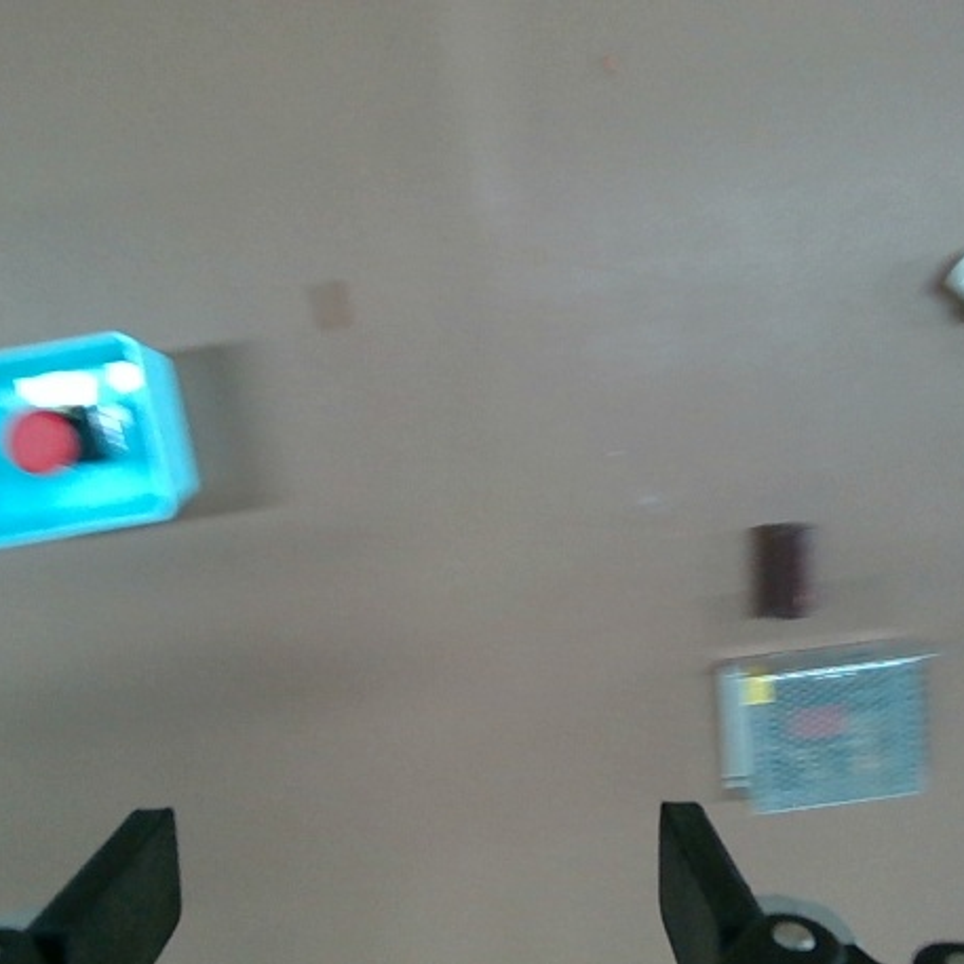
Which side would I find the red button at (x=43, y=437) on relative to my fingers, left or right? Left.
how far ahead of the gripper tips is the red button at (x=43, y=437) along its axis ~32.0 centimetres.
